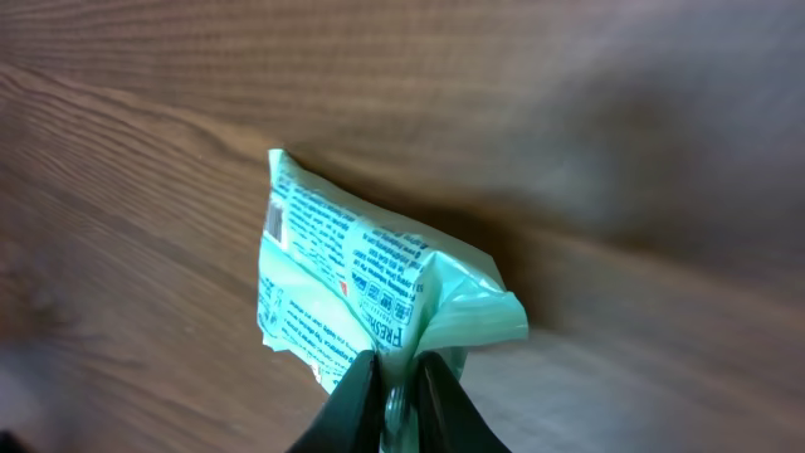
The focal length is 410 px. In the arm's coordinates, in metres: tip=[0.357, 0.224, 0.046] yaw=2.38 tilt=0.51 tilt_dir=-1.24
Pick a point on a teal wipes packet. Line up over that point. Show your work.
Teal wipes packet: pixel (375, 283)
Going straight down, the gripper lands at: (398, 374)
Offset right in the image: about -0.014 m
Offset up in the image: about 0.015 m
Image right, in the arm's axes = (cos(yaw), sin(yaw)) = (cos(2.38), sin(2.38)) = (-0.724, 0.690)
Image up, in the arm's axes = (-sin(yaw), cos(yaw)) = (-0.690, -0.724)
Move = offset right * image right + offset up * image up = -0.014 * (-0.724, 0.690) + 0.015 * (-0.690, -0.724) = (0.000, -0.021) m
Goal = tip + move = (0.357, 0.224) + (0.000, -0.021) = (0.357, 0.203) m
Distance to move = sqrt(0.000^2 + (-0.021)^2) = 0.021 m
Lined up before moving (within 0.02 m)? 0.021 >= 0.02, so no
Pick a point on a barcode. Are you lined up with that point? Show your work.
Barcode: pixel (274, 209)
Going straight down, the gripper lands at: (398, 374)
Offset right in the image: about -0.074 m
Offset up in the image: about 0.027 m
Image right, in the arm's axes = (cos(yaw), sin(yaw)) = (cos(2.38), sin(2.38)) = (-0.724, 0.690)
Image up, in the arm's axes = (-sin(yaw), cos(yaw)) = (-0.690, -0.724)
Move = offset right * image right + offset up * image up = -0.074 * (-0.724, 0.690) + 0.027 * (-0.690, -0.724) = (0.035, -0.071) m
Goal = tip + move = (0.357, 0.224) + (0.035, -0.071) = (0.392, 0.153) m
Distance to move = sqrt(0.035^2 + (-0.071)^2) = 0.079 m
Lined up (within 0.02 m)? 0.079 >= 0.02, so no
